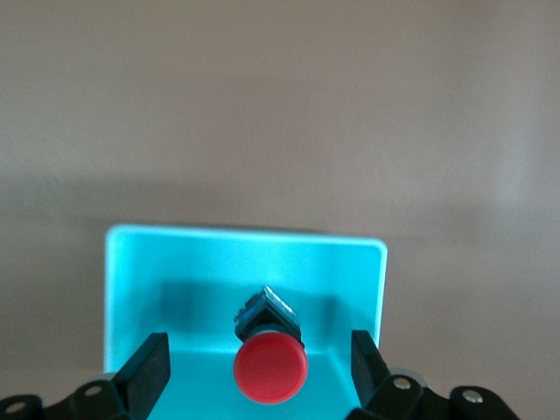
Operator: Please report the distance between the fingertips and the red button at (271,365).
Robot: 0.017 m.
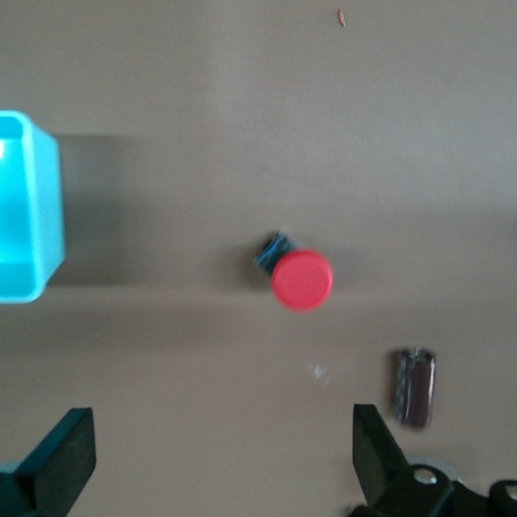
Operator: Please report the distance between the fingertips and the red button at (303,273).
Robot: 0.121 m.
